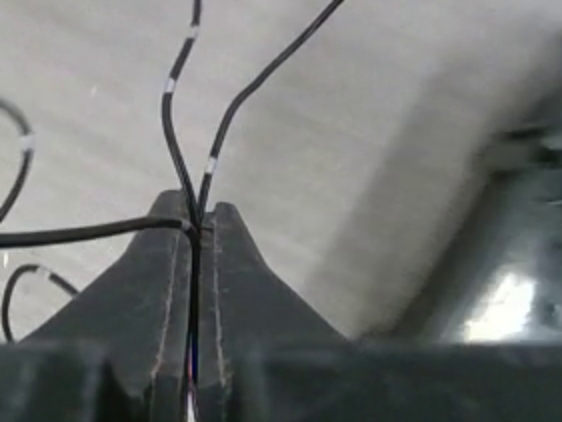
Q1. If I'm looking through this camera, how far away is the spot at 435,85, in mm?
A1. 314 mm.

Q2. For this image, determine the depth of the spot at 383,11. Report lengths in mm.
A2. 311 mm.

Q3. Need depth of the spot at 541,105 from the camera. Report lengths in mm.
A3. 314 mm.

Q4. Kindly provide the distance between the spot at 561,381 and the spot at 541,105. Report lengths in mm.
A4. 296 mm.

